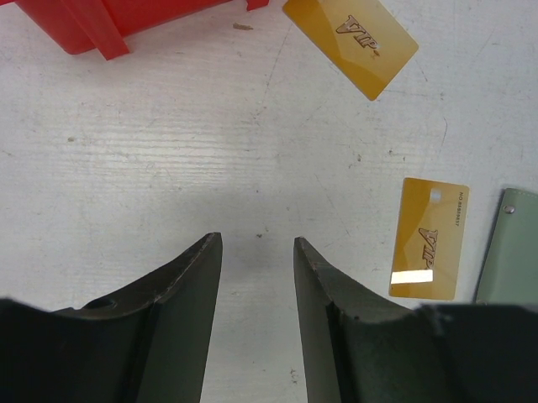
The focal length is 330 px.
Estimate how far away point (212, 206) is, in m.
0.207
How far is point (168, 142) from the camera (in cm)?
20.1
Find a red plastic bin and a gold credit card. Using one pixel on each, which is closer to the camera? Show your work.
Red plastic bin: at (82, 25), depth ≈ 14.7 cm
Gold credit card: at (434, 206), depth ≈ 23.6 cm
Comparison: 14.7 < 23.6
Closer to the camera: red plastic bin
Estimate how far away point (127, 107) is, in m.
0.195
